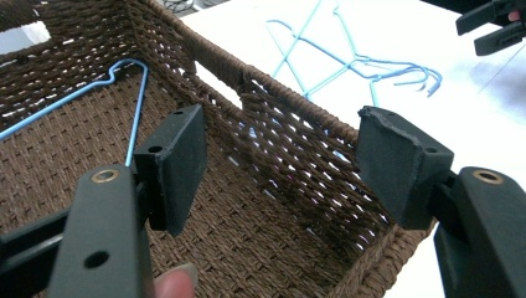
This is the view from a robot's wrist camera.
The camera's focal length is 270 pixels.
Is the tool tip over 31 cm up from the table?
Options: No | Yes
No
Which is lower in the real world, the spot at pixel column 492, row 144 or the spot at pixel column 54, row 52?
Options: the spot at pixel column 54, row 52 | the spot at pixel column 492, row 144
the spot at pixel column 492, row 144
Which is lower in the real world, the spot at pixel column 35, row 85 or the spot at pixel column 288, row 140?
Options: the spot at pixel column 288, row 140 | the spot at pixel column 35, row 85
the spot at pixel column 35, row 85
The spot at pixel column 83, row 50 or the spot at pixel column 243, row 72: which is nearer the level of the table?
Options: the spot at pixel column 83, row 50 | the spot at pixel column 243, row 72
the spot at pixel column 83, row 50
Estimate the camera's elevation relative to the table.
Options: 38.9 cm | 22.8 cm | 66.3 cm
22.8 cm
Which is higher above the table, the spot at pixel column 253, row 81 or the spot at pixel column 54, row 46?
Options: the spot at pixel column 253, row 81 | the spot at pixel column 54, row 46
the spot at pixel column 253, row 81
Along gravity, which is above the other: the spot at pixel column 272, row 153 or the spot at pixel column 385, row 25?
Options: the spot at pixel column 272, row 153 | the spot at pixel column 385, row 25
the spot at pixel column 272, row 153
